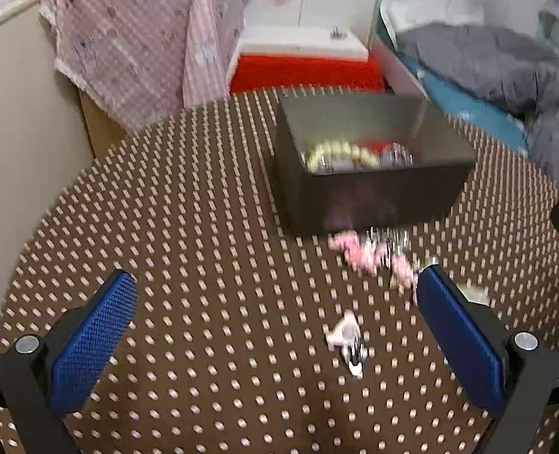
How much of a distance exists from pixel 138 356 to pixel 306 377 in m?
0.098

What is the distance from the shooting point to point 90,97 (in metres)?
0.965

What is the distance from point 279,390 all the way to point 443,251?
0.543ft

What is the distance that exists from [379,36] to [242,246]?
5.257 ft

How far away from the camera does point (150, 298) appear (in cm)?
21.2

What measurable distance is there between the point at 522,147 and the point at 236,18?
1.175 m

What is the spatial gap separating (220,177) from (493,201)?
0.872ft

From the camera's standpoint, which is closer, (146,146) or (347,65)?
(146,146)

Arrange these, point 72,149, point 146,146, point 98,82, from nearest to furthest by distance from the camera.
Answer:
1. point 146,146
2. point 98,82
3. point 72,149

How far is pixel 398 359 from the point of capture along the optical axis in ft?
0.649

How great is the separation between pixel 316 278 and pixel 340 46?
4.562 feet

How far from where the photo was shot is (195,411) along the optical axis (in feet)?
0.552

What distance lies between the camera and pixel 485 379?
0.067 m

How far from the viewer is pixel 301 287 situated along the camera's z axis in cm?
23.0

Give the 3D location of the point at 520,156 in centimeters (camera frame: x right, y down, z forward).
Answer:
(30.8, -7.7, 35.7)

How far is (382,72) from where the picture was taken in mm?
1470

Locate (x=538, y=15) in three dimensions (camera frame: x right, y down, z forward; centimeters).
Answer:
(162.1, -120.6, 137.7)

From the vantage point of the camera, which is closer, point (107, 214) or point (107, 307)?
point (107, 307)

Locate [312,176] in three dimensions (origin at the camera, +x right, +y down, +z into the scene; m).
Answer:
(0.020, -0.030, 0.208)

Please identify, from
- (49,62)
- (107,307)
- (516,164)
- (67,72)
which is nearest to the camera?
(107,307)

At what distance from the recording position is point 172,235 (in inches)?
9.71

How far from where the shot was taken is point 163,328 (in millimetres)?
200

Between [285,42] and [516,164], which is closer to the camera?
[516,164]
